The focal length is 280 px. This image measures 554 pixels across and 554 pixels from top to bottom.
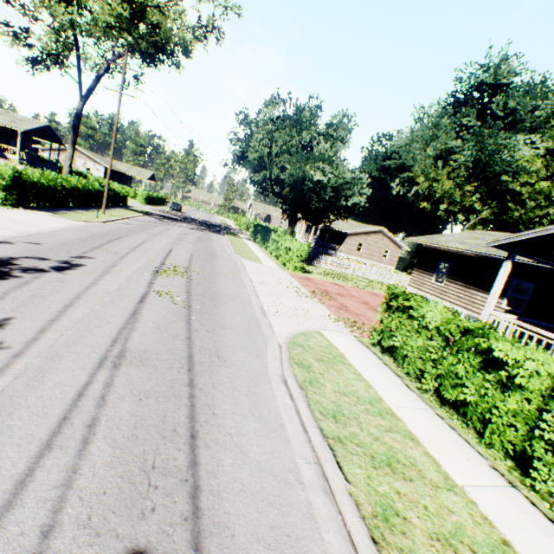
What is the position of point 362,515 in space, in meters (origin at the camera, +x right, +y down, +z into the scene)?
(1.01, 2.81, 3.27)

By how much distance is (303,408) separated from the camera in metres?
4.93

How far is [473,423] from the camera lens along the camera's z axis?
5668 millimetres

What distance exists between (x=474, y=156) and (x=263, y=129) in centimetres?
3294

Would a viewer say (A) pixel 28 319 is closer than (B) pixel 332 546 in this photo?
No

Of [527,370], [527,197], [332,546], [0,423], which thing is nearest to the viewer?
[332,546]

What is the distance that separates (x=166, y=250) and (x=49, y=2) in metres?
22.3

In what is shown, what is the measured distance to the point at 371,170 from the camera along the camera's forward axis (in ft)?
180

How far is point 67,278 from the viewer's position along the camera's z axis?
790cm

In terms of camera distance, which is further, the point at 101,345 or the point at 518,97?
the point at 518,97

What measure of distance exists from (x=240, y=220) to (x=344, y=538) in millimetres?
54325

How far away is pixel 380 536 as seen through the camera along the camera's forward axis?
3.09 metres

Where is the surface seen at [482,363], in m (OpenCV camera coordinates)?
(4.34, 1.82, 5.85)

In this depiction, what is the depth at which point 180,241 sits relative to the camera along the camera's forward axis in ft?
63.7

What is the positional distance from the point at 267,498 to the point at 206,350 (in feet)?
11.0

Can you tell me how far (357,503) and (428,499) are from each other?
1.13 metres

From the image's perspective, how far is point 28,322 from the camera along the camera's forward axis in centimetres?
537

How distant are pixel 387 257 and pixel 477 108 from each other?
97.8ft

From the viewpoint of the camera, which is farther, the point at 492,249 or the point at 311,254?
the point at 311,254

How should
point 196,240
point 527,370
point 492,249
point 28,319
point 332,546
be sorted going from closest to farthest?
point 332,546, point 527,370, point 28,319, point 492,249, point 196,240

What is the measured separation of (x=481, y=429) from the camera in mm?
5898

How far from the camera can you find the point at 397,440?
4773 millimetres

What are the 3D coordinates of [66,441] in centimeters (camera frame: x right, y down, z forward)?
(-249, 195, 327)
